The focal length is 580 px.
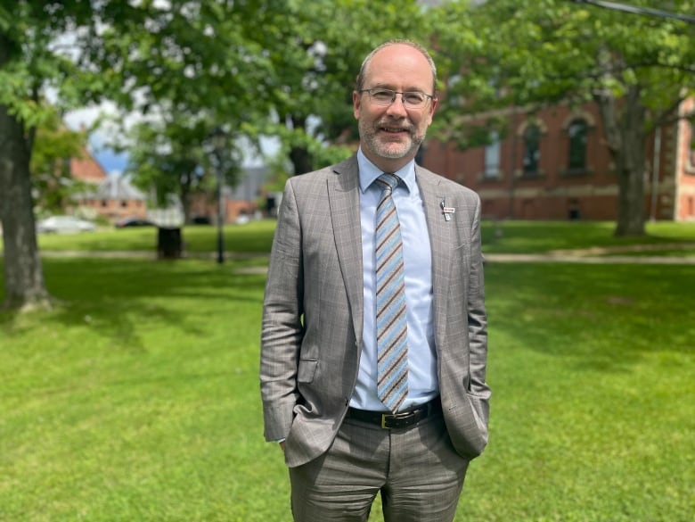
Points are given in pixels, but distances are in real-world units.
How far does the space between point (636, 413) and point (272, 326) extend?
4494mm

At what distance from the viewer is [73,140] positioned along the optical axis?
3578 centimetres

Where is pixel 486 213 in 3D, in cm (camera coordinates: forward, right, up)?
(4688, 1123, 380)

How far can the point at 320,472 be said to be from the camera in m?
2.01

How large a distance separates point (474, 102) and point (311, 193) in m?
20.1

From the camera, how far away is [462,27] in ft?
43.3

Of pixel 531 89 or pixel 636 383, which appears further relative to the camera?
pixel 531 89

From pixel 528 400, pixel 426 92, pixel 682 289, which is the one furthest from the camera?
pixel 682 289

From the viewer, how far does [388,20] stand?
46.3 ft

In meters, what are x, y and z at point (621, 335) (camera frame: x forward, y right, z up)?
(8.13, 3.83, -1.03)

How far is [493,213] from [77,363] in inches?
1645

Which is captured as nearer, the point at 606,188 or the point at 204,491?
the point at 204,491

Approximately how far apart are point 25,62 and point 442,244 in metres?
7.50

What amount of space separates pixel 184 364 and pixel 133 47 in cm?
668

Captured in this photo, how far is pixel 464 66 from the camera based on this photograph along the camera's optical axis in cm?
1764

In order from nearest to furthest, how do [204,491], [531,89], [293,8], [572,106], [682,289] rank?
[204,491], [293,8], [682,289], [531,89], [572,106]

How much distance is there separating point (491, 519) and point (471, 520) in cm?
13

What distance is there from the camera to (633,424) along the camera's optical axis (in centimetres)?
507

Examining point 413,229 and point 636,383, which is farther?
point 636,383

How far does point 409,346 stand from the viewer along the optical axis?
2041 millimetres

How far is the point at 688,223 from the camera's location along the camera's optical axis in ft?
104

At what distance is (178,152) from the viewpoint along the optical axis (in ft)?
159

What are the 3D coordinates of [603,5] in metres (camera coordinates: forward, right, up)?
(6.91, 3.04, 3.03)
